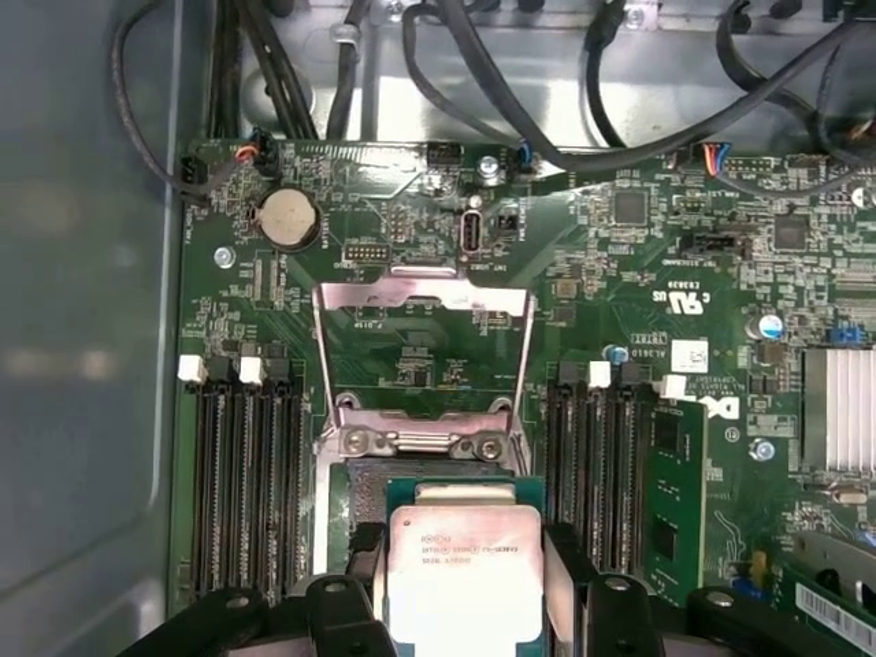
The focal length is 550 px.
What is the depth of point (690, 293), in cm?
19.4
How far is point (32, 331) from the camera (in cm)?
13.0
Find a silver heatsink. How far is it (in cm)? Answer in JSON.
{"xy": [841, 375], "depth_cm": 18.4}
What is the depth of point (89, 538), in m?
0.154
